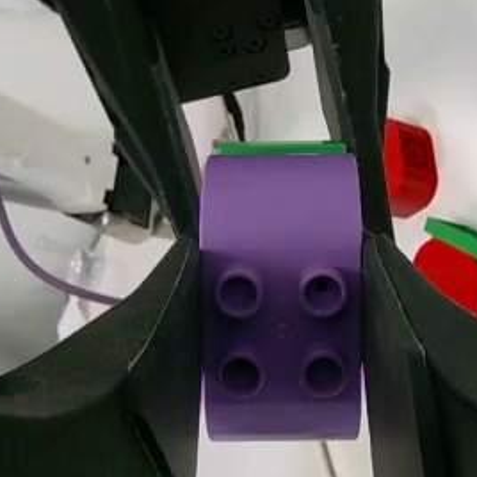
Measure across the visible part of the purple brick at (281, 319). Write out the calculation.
True size ≈ 5.6 cm
Opposite edges: (281, 153), (281, 438)
Size in the image = 438 − 153 = 285 px
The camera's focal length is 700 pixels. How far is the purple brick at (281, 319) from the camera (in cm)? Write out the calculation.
Depth = focal length × true size / size in the image = 700 × 5.6 / 285 = 13.8 cm
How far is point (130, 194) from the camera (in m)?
0.65
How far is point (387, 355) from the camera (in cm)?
10.3
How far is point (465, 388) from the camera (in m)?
0.07
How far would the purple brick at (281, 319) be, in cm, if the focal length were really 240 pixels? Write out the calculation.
Depth = focal length × true size / size in the image = 240 × 5.6 / 285 = 4.7 cm
